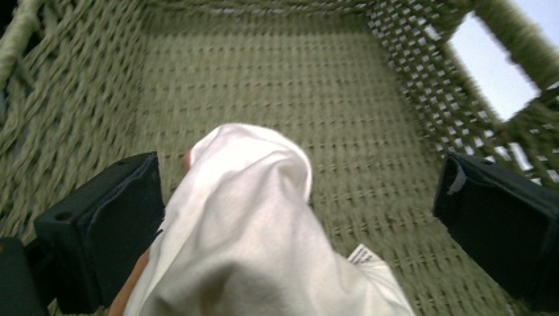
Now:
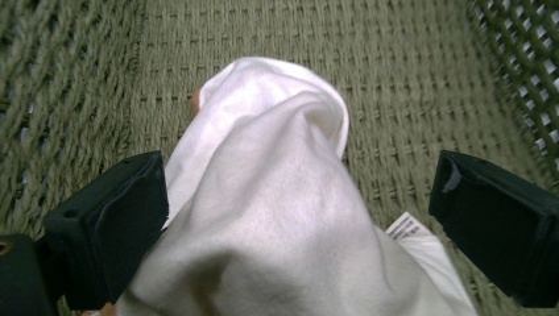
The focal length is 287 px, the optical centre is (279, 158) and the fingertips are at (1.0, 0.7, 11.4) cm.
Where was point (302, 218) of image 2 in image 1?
[280, 241]
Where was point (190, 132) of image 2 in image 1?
[184, 184]
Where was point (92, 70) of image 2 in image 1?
[105, 136]
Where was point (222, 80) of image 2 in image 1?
[209, 142]
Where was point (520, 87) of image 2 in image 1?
[436, 144]
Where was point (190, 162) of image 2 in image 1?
[185, 209]
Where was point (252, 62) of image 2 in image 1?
[233, 128]
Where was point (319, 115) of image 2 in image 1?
[289, 169]
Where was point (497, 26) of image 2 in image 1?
[416, 100]
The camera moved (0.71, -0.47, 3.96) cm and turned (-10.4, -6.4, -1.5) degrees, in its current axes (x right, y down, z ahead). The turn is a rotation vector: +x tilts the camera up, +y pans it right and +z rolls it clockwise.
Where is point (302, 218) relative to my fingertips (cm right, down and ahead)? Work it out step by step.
Match in image 1: (280, 241)
Lens distortion: small
Corrected for the turn = (280, 241) rotated by (10.4, 6.4, 1.5) degrees = (310, 187)
Shift in y = 187 - 218 = -31 px
Pixels from centre = 187 - 158 = 29 px
Depth = (focal length × move down - pixels from centre × move ahead) / shift = (287 × (-0.47) - 29 × 3.96) / (-31) = (-134.89 - 114.84) / (-31) = -249.73 / (-31) = 8.1 cm
Right of the camera = (x - centre x) × depth / focal length = (302 - 279) × 8.1 / 287 = 0.6 cm
Down from the camera = (y - centre y) × depth / focal length = (218 - 158) × 8.1 / 287 = 1.7 cm
Offset = (right, down, depth) - fingertips = (0.6, 1.7, 8.1) - (1.0, 0.7, 11.4) = (-0.4, 1.0, -3.3) cm
Between the fingers? maybe
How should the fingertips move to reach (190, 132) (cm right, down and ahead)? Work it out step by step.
Match in image 1: (184, 184)
Lens distortion: small
Corrected for the turn = (184, 184) rotated by (10.4, 6.4, 1.5) degrees = (219, 130)
Shift in x = 219 - 190 = 29 px
Pixels from centre = 219 - 279 = -60 px
Depth = (focal length × move right - pixels from centre × move ahead) / shift = (287 × 0.71 - (-60) × 3.96) / 29 = (203.77 - (-237.6)) / 29 = 441.37 / 29 = 15.2 cm
Right of the camera = (x - centre x) × depth / focal length = (190 - 279) × 15.2 / 287 = -4.7 cm
Down from the camera = (y - centre y) × depth / focal length = (132 - 158) × 15.2 / 287 = -1.4 cm
Offset = (right, down, depth) - fingertips = (-4.7, -1.4, 15.2) - (1.0, 0.7, 11.4) = (-5.7, -2.1, 3.8) cm
Between the fingers? no
